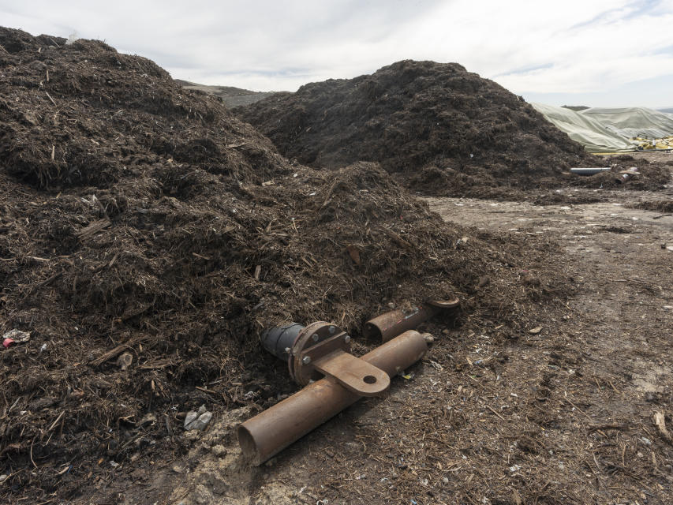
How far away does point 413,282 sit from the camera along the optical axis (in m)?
3.33

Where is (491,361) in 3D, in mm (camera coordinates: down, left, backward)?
(777, -1106, -2687)

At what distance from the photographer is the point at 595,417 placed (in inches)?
83.6

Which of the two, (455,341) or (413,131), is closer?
(455,341)

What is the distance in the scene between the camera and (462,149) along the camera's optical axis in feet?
31.2

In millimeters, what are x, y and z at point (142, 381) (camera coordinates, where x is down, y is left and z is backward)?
(767, 1155, -2228)

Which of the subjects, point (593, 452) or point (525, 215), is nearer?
point (593, 452)

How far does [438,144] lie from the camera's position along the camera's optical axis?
9.64 meters

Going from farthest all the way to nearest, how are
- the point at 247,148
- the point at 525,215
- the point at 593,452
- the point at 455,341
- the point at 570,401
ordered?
the point at 525,215
the point at 247,148
the point at 455,341
the point at 570,401
the point at 593,452

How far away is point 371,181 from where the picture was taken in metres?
4.10

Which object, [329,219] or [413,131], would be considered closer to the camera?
[329,219]

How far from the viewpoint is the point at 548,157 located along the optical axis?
933cm

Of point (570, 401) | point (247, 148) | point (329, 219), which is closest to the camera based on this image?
point (570, 401)

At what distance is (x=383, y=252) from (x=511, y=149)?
778 cm

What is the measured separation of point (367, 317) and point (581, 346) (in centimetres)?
160

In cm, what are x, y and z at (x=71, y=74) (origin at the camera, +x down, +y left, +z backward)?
(-205, 306, -432)

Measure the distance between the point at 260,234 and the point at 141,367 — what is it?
4.36ft

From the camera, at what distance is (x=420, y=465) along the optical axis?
1884mm

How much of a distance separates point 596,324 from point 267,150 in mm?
3963

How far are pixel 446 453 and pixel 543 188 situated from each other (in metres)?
7.98

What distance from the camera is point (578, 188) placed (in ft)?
27.0

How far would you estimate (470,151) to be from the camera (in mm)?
9541

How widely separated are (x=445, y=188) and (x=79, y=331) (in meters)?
7.91
